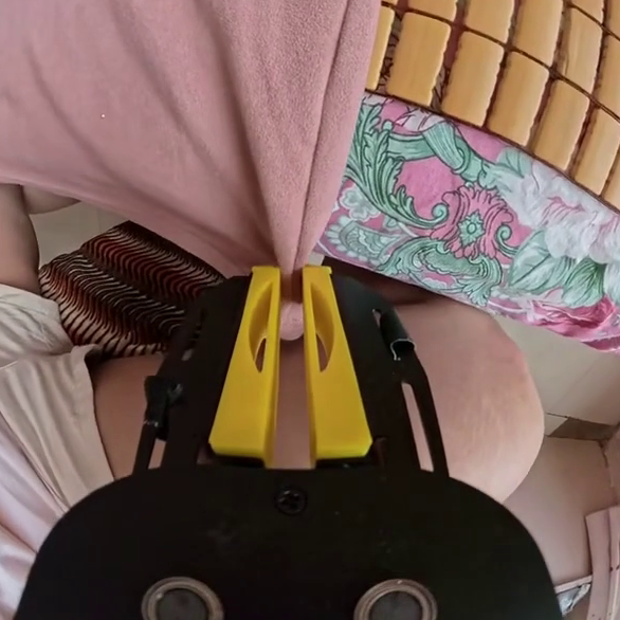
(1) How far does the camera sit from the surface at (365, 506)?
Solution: 49mm
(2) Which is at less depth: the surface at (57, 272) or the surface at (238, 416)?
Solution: the surface at (238, 416)
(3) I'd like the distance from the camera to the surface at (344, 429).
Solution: 67mm
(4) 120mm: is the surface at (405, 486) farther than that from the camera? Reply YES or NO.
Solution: NO
